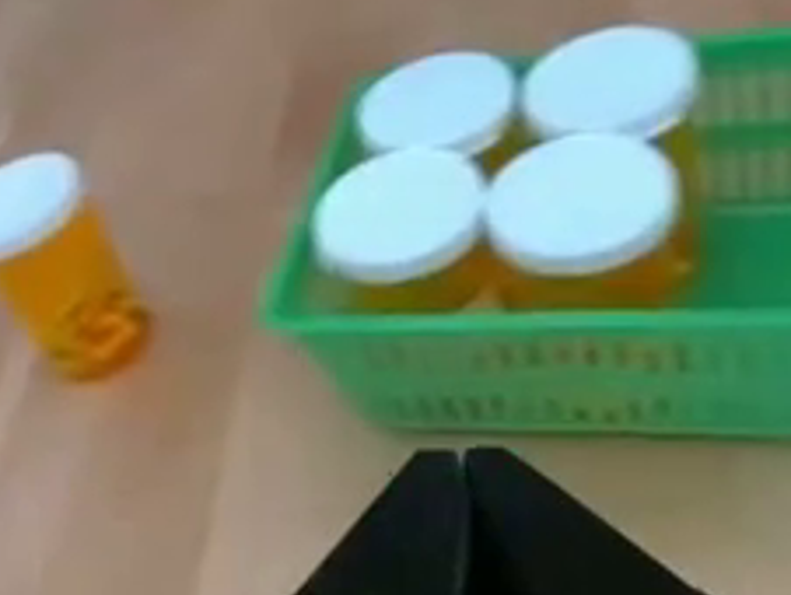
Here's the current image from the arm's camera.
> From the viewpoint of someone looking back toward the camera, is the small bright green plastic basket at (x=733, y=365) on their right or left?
Left
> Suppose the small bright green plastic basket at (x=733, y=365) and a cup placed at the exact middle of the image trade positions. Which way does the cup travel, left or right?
Right
